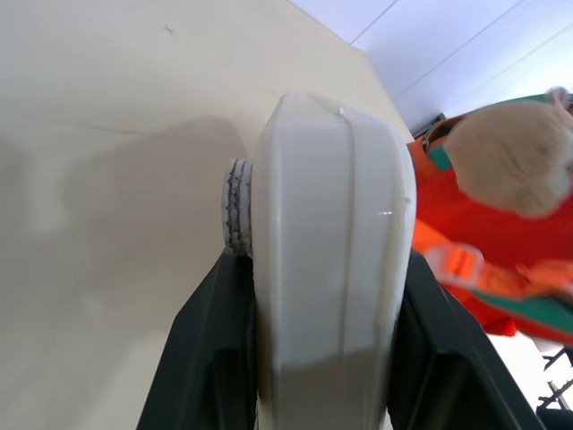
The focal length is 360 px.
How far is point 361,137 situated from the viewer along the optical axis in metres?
0.063

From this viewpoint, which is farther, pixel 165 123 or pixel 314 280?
pixel 165 123

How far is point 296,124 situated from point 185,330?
41 millimetres

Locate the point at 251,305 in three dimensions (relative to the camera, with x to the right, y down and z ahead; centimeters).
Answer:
(-0.6, 1.6, 6.3)

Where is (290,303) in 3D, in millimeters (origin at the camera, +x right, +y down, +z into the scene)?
(1, 15, 61)

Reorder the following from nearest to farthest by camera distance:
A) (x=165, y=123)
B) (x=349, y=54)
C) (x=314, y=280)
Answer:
1. (x=314, y=280)
2. (x=165, y=123)
3. (x=349, y=54)

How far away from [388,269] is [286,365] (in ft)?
0.082

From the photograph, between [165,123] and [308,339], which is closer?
[308,339]

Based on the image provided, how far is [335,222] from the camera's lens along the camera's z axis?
59 mm

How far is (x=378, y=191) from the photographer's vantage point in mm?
60

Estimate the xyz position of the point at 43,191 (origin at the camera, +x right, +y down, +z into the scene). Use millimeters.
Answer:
(-126, -13, 181)

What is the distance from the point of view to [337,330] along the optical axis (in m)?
0.062

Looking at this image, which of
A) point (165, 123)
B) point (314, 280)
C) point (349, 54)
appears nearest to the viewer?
point (314, 280)

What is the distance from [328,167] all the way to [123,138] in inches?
8.43

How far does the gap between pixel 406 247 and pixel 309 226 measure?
17mm

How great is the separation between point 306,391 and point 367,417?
0.046ft

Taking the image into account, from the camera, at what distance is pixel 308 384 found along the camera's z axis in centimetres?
6.5

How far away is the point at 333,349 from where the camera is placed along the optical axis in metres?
0.063

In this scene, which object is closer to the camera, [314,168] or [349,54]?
[314,168]

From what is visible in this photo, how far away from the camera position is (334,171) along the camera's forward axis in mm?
61

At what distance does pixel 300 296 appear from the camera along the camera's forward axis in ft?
0.198

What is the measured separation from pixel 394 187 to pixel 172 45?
1.067ft

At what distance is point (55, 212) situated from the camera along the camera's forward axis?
0.589 feet
